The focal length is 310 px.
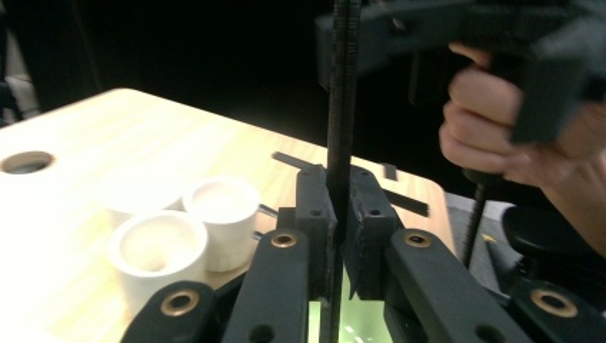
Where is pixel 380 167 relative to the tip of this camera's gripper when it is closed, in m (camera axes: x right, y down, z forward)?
(0.120, -0.013, 0.405)

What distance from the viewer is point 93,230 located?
0.30m

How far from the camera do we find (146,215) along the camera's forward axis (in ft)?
0.79

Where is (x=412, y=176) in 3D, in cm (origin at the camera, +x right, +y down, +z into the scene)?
(18.2, 0.8, 51.7)

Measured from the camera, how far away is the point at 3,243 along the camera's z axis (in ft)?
0.89

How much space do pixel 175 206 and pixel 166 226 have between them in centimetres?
1.9

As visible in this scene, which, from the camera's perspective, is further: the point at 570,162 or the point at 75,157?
the point at 75,157

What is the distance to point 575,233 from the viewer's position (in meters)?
0.38

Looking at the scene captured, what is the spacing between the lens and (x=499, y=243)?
4.960 feet

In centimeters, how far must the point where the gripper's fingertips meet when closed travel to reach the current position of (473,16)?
11.0

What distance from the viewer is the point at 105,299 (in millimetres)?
249

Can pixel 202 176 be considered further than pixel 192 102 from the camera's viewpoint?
No

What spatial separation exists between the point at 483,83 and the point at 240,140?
396 millimetres

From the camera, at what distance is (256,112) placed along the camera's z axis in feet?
3.95

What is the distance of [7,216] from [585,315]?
412 mm

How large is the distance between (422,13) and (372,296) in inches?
4.73

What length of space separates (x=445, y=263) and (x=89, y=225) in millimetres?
346

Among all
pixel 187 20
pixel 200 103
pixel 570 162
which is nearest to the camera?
pixel 570 162

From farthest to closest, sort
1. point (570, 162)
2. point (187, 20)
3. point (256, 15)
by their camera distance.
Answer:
point (187, 20), point (256, 15), point (570, 162)

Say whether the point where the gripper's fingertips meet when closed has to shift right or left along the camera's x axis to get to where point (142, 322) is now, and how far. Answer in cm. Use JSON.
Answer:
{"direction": "left", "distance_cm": 3.7}

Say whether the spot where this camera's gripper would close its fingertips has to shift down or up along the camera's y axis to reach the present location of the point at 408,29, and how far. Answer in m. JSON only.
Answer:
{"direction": "up", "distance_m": 0.071}

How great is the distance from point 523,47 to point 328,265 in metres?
0.14

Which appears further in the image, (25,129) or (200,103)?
(200,103)

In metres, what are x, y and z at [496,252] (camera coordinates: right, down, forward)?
(0.911, 0.381, 1.451)

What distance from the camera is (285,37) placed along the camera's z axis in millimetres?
1029

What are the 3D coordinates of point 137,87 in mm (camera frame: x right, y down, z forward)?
(-705, -356, 1312)

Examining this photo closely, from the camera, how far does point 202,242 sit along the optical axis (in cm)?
23.1
